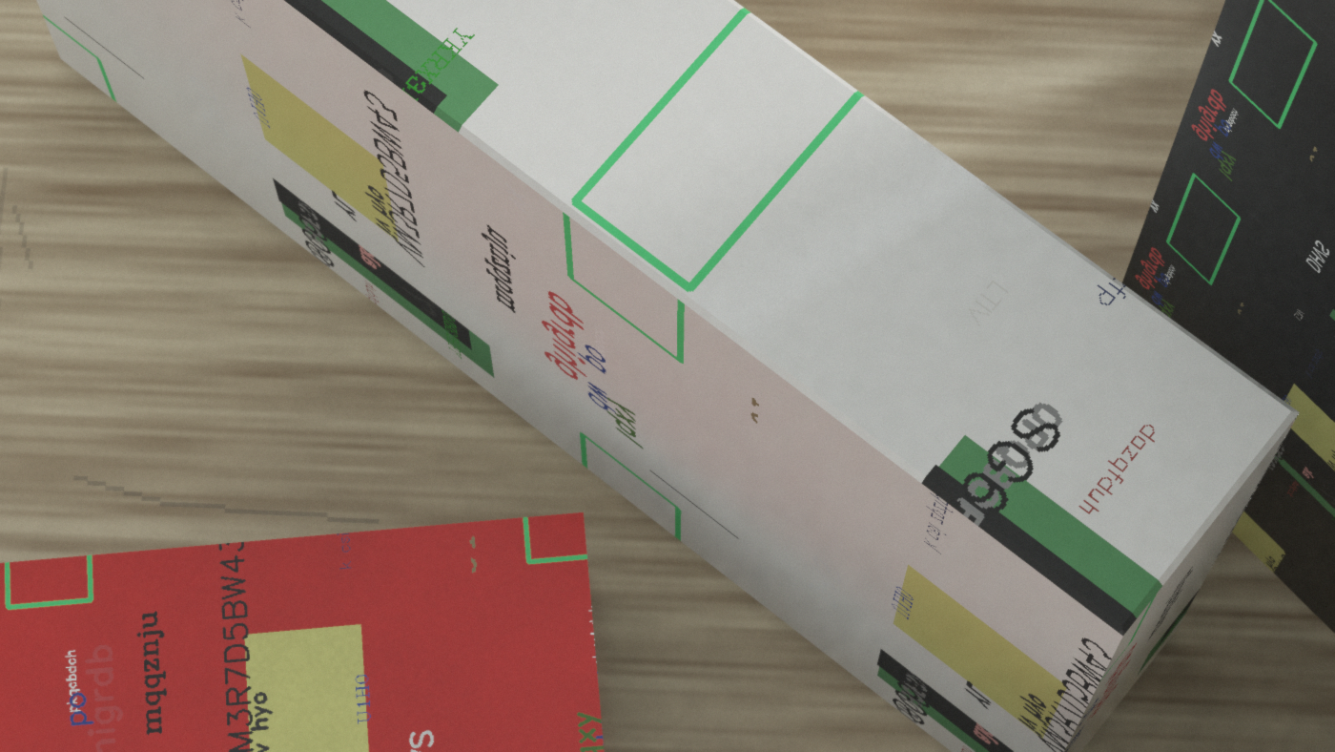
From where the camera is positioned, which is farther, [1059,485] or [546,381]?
[546,381]

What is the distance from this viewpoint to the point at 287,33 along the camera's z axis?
1.359ft

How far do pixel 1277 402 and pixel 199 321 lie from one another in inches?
7.20

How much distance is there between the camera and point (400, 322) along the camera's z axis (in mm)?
494

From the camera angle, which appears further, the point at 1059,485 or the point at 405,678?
the point at 405,678

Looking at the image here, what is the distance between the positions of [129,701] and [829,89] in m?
0.131

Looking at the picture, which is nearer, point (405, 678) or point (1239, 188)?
point (1239, 188)

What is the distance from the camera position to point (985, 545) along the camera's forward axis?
15.13 inches

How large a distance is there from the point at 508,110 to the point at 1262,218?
94mm

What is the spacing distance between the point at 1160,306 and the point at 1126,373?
0.202 feet

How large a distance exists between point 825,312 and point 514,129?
4.5cm

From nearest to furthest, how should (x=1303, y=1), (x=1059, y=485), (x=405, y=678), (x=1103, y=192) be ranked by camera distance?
(x=1303, y=1) → (x=1059, y=485) → (x=405, y=678) → (x=1103, y=192)

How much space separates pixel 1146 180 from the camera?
1.653 feet

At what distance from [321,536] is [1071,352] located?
11.9 centimetres

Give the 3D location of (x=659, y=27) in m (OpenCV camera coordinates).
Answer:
(-0.001, -0.043, 0.402)

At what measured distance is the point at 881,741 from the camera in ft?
1.554

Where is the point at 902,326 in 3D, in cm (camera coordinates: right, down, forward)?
(2.8, -0.6, 38.8)

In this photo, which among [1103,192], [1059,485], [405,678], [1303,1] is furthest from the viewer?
[1103,192]

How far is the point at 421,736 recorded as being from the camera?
1.448ft

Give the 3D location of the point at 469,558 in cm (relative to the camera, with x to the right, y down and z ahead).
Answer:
(-2.8, 2.5, 45.0)

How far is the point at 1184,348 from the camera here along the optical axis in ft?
1.271

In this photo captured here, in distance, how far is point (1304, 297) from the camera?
1.331 feet

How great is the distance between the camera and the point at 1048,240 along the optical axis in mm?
392
